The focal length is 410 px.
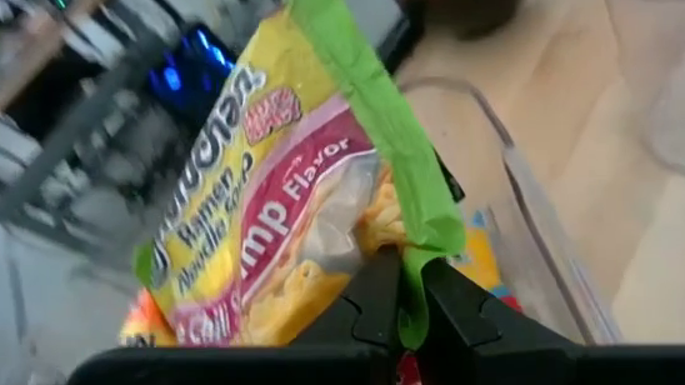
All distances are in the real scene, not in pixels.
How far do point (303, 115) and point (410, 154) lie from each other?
3.9 cm

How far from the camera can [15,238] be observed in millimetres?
3085

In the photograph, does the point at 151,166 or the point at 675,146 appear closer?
the point at 675,146

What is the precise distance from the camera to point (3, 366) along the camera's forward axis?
6.998 ft

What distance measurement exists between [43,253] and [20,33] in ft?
4.50

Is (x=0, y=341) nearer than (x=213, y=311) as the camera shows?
No

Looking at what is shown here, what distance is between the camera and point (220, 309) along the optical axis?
13.6cm

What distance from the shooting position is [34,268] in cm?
261.0

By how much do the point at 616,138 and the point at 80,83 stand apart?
254.8 cm

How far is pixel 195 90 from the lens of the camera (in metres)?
2.13

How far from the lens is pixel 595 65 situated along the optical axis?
0.24 meters

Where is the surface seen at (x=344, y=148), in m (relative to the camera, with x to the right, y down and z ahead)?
(0.001, -0.012, 0.111)

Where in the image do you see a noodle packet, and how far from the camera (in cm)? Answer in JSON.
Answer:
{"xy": [330, 208], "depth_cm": 11.0}

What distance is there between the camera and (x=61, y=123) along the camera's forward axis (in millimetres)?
2119

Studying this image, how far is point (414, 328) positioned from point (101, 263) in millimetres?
2450

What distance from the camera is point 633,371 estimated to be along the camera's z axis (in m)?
0.03

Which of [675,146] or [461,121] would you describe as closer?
[675,146]

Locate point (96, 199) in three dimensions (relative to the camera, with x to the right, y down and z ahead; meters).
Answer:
(-1.477, 0.041, 2.487)
